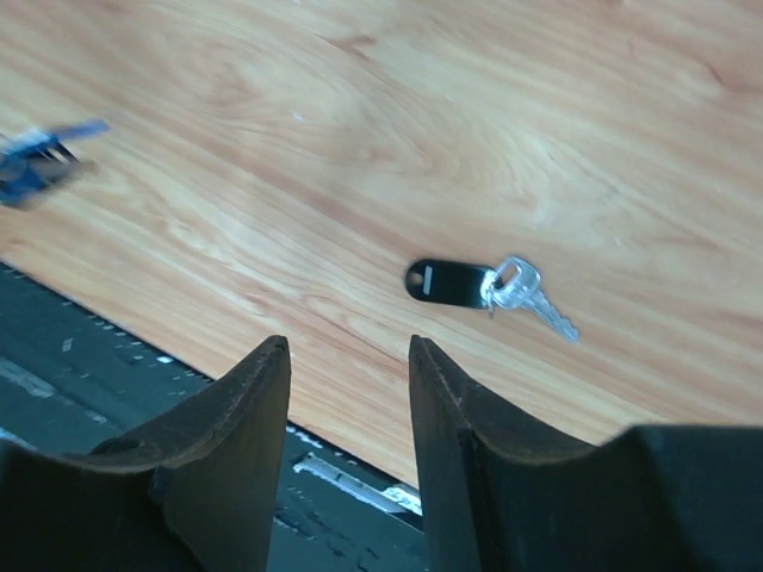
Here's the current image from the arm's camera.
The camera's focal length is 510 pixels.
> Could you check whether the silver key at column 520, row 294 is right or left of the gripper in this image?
Right
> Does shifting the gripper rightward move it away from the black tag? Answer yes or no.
No
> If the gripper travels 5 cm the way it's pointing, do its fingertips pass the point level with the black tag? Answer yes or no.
No
